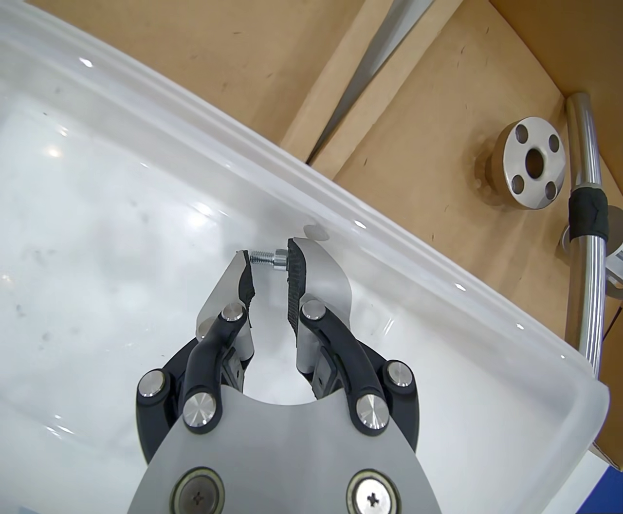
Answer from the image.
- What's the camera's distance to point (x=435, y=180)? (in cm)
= 16
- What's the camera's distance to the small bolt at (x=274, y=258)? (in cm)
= 14
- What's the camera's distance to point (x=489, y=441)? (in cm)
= 19
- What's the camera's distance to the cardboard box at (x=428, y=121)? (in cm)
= 15
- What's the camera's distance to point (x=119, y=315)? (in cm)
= 14
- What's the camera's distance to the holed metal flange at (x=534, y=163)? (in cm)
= 14
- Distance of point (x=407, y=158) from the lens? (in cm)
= 15
